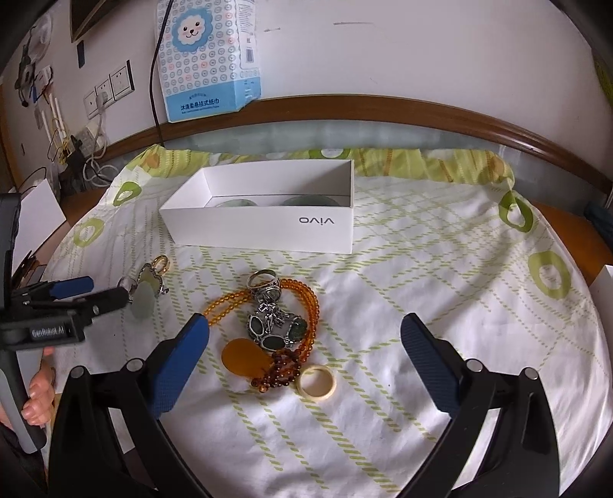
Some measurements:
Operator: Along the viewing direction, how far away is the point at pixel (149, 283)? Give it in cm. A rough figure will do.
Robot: Approximately 18 centimetres.
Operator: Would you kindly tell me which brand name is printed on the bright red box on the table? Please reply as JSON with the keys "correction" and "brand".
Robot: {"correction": "The box is white, not bright red.", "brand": "vivo"}
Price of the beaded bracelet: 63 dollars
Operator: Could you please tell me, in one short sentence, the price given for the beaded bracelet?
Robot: The beaded bracelet is priced at 63 dollars.
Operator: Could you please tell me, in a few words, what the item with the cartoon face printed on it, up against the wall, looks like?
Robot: A blue and white printed packet
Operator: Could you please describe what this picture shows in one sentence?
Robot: A small pile of jewellery and an open box sit on a patterned cloth, with black gripper fingers reaching in from the edges of the view.
